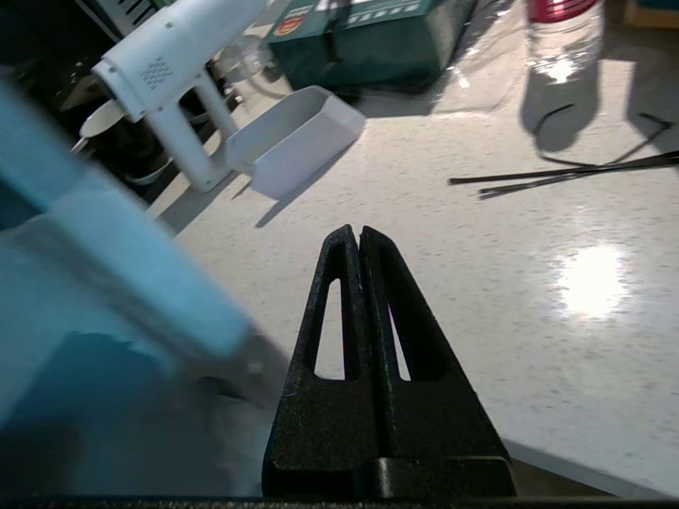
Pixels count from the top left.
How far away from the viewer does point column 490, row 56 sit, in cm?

52.4 cm

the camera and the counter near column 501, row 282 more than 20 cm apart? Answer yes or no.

Yes

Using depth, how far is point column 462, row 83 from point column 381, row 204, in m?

0.186 m

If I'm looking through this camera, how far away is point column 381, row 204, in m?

0.449 m

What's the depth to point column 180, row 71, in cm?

49.2 cm

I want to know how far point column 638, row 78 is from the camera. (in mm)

419 mm

